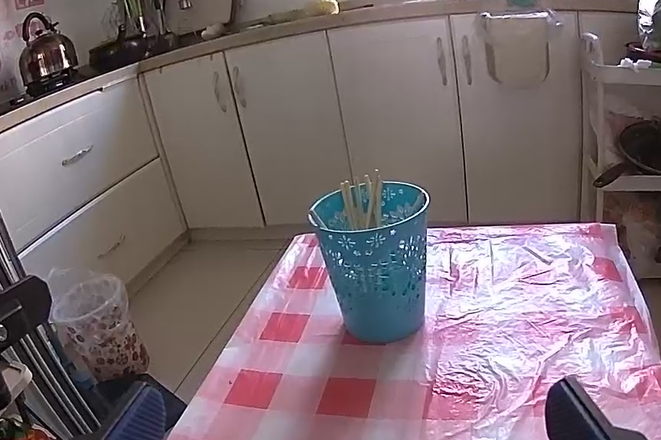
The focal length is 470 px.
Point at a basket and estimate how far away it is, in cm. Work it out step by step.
Pixel: (375, 266)
Edges: (325, 262), (425, 262)
Apparent span = 425 - 325 = 100 px
Actual span ≈ 11.2 cm
Depth = focal length × actual span / apparent span = 470 × 11.2 / 100 = 52.6 cm
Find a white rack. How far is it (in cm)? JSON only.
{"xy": [600, 152], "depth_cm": 110.9}
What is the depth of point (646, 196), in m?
1.113
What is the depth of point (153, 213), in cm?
167.0
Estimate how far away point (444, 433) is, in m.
0.423
